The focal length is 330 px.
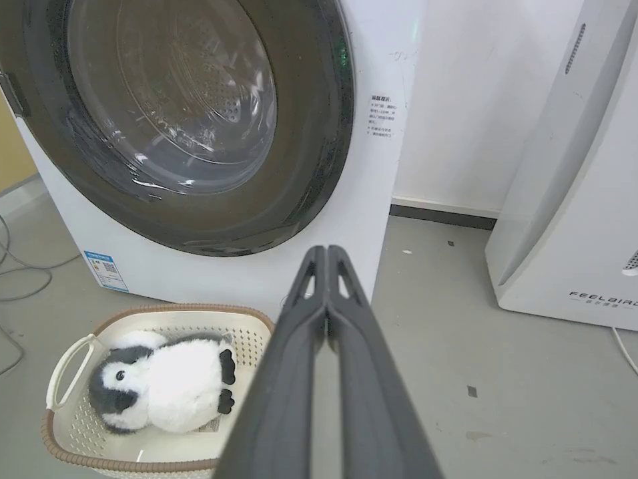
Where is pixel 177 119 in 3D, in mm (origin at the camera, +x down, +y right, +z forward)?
(-181, -213, 494)

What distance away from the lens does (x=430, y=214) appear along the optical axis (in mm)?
1008

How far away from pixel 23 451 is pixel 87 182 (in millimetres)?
450

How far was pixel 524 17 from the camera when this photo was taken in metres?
0.665

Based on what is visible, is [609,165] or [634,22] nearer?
[634,22]

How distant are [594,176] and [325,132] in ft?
1.485

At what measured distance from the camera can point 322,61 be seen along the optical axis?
325 mm

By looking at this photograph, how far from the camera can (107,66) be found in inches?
18.00

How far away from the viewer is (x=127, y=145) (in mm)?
517

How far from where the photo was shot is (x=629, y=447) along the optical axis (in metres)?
0.524

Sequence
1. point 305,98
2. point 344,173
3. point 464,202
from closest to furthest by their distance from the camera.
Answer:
point 305,98 < point 344,173 < point 464,202

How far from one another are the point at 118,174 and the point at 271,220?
0.260m

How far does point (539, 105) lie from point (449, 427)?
735mm

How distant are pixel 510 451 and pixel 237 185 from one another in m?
0.614

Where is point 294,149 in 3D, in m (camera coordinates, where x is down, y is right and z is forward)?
(-0.109, -0.029, 0.398)

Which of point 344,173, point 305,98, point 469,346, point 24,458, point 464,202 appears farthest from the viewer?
point 464,202

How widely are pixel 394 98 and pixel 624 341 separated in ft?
2.519

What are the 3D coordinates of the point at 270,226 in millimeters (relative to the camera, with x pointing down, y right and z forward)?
(-19, -69, 471)

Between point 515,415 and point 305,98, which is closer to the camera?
point 305,98

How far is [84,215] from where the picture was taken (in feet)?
1.995

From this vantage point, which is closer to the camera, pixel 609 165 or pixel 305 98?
pixel 305 98

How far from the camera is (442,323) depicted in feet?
2.413

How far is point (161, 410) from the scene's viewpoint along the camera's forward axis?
0.478m
